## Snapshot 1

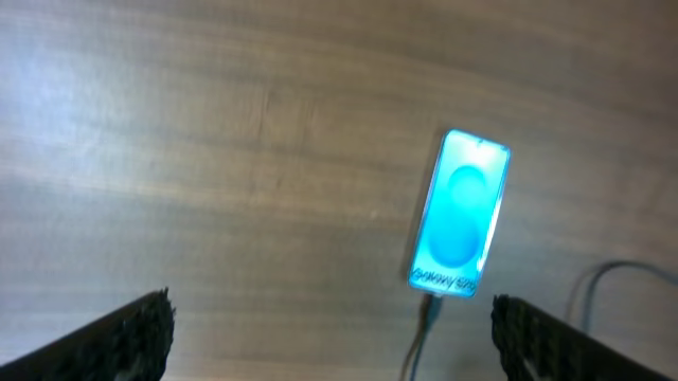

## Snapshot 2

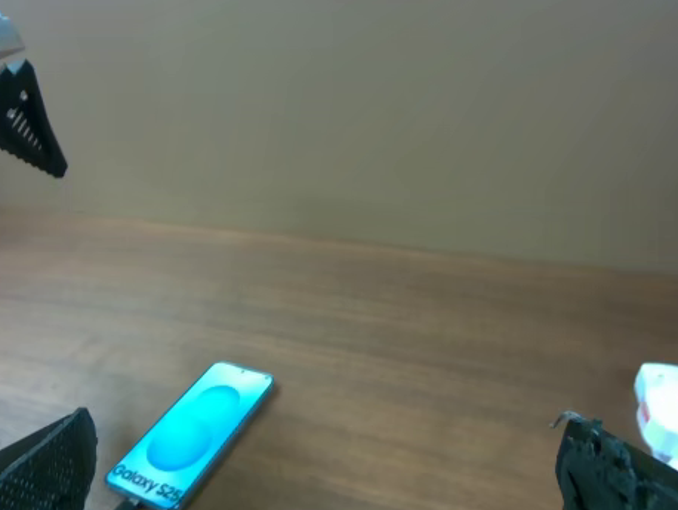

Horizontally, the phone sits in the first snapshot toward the right.
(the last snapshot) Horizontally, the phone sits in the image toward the left.
